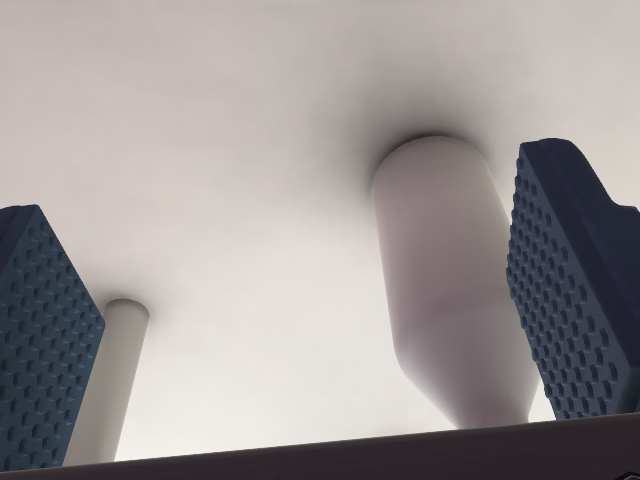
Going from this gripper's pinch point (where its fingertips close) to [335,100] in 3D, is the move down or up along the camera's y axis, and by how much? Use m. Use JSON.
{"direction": "up", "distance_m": 0.057}

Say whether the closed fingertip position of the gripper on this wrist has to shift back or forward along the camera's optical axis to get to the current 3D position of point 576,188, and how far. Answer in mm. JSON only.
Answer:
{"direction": "back", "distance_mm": 29}

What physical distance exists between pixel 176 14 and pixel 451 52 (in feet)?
0.340

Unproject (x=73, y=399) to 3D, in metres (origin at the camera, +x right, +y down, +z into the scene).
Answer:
(-0.051, 0.033, 0.126)

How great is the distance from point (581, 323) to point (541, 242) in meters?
0.018

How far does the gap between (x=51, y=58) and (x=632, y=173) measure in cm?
24.9

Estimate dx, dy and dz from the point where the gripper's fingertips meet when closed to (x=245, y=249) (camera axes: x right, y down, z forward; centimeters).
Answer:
(-3.0, 0.4, 16.6)

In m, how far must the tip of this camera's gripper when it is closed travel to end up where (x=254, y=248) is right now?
0.168

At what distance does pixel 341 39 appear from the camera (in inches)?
8.96

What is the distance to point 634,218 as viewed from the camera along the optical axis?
0.095 meters

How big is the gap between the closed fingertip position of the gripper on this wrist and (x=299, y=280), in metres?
0.183

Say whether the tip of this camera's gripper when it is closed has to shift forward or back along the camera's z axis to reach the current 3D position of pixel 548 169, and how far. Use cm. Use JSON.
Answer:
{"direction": "back", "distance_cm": 2.4}

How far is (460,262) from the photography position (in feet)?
0.646

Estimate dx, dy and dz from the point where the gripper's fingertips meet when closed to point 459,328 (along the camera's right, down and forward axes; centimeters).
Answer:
(4.9, 2.6, 5.2)

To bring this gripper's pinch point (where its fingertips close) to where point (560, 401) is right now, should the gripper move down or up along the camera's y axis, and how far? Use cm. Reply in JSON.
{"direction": "down", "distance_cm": 2.8}

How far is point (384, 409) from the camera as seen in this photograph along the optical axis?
393 millimetres

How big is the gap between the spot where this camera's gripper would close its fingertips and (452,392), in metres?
0.082

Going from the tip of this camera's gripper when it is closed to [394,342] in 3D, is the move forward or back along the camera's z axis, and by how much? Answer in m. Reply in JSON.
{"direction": "forward", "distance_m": 0.073}

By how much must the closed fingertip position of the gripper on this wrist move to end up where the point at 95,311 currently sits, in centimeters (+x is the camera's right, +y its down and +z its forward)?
(-4.5, 1.6, 0.9)

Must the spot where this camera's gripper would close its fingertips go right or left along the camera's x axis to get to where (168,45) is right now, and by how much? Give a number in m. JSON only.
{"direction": "left", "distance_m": 0.050}
